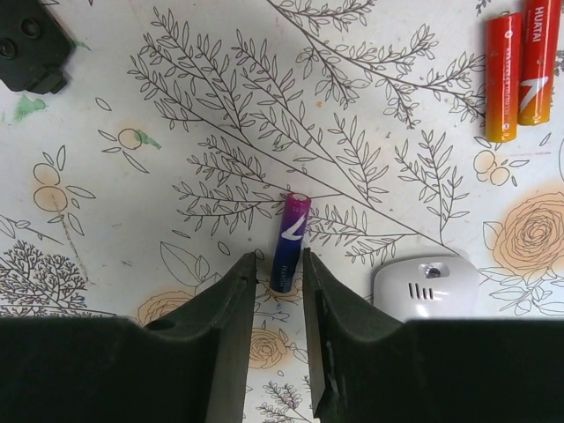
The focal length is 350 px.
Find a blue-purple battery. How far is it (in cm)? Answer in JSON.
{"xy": [296, 207], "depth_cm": 13.9}
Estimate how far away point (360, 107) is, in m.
0.129
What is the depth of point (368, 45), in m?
0.121
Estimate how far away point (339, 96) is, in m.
0.127
